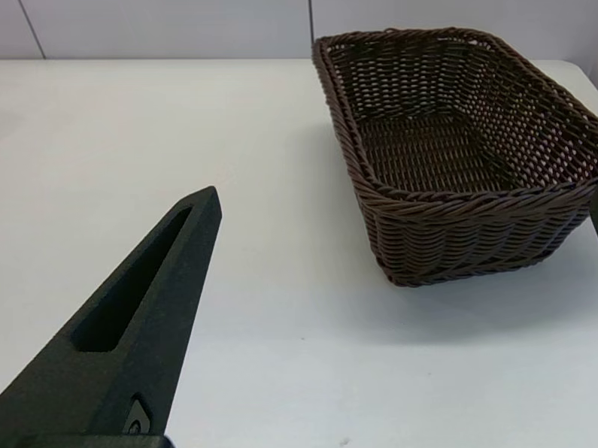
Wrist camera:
In this image, the depth of point (476,246) is roughly 12 inches.
The camera sees point (267,324) at a depth of 13 inches.
The actual distance between point (476,246) and the dark brown basket at pixel (464,150) is close to 7 inches.
Between point (285,117) and point (175,198), the greater distance from the camera belongs to point (285,117).
The z-distance from the camera to the dark brown basket at pixel (464,150) is 18 inches.
The camera sees point (105,346) at a depth of 4 inches.
